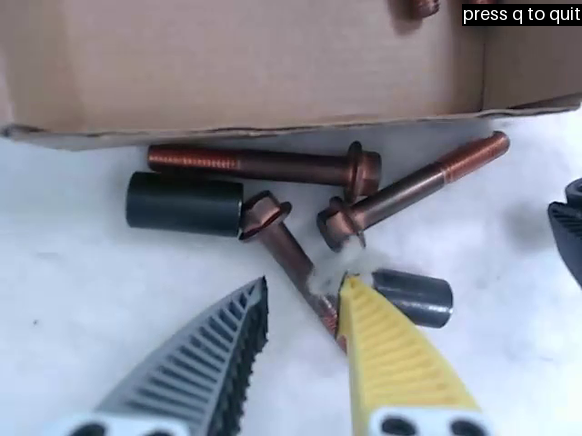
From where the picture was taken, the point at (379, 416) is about 78 mm away.
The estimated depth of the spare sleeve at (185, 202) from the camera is 139 mm.
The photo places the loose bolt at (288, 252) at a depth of 152 mm.
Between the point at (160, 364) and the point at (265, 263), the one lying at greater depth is the point at (265, 263).
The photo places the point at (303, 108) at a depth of 158 mm.
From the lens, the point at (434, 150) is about 169 mm away.
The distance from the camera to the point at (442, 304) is 154 mm.
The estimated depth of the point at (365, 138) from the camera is 164 mm.
